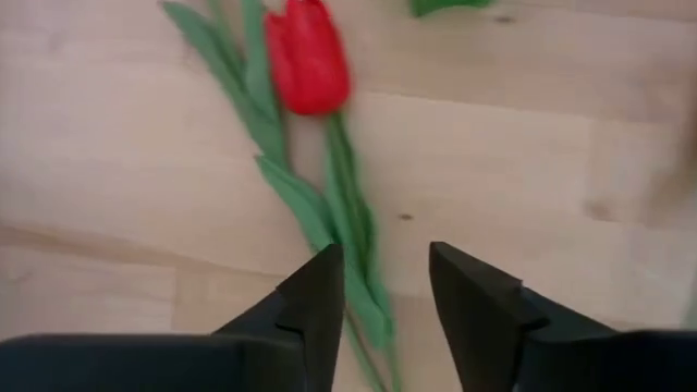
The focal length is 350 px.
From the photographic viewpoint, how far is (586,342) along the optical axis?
4.4 cm

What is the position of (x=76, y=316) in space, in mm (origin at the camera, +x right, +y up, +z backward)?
(-135, -57, -171)

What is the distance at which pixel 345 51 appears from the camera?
0.526 ft

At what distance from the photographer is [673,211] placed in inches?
6.43

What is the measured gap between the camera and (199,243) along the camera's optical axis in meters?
0.167

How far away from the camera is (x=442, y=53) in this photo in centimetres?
16.0

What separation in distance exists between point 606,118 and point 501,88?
50mm

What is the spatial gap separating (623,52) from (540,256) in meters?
0.100

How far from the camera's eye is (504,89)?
6.31 inches

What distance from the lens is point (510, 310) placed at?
2.48 inches

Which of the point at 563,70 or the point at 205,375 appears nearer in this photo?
the point at 205,375

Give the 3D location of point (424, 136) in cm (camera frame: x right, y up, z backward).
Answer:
(3.3, 2.9, -16.3)

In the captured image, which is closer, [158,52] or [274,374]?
[274,374]

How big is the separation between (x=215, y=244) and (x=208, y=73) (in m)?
0.080

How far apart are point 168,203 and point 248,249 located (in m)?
0.044

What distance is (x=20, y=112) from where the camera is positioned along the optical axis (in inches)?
6.48

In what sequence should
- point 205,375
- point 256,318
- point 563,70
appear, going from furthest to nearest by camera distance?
point 563,70
point 256,318
point 205,375
